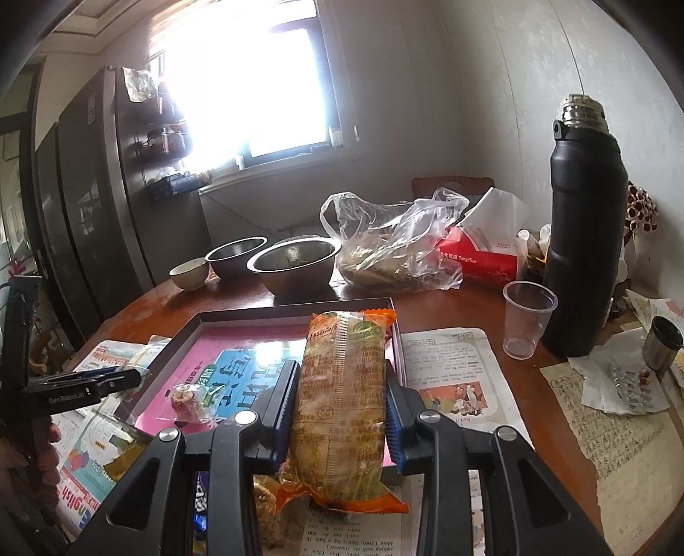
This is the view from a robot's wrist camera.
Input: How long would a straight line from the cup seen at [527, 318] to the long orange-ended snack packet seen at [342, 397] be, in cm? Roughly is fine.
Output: 22 cm.
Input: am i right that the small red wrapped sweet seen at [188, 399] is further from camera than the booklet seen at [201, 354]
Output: No.
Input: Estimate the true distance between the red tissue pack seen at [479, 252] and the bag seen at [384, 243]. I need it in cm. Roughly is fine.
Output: 17 cm.
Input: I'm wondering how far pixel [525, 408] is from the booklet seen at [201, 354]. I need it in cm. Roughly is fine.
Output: 39 cm.
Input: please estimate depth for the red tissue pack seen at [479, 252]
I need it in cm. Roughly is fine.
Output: 38 cm.
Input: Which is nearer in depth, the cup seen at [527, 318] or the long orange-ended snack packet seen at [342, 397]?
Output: The long orange-ended snack packet.
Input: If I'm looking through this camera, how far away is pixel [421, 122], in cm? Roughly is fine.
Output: 108 cm.
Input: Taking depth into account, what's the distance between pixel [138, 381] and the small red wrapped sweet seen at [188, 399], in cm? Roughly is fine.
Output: 5 cm.
